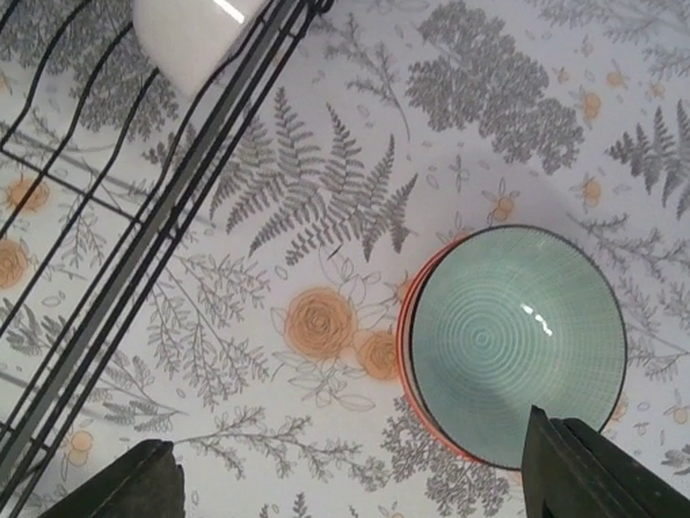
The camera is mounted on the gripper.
Query: Using clock directions with 12 straight ahead, is the green bowl at pixel column 517, row 339 nearer 3 o'clock or 9 o'clock for someone in front of the camera facing it?
Result: 9 o'clock
Query: Which way must the camera pan, right or left, for the green bowl at pixel column 517, row 339 to arrive at the middle of the frame?
Result: right
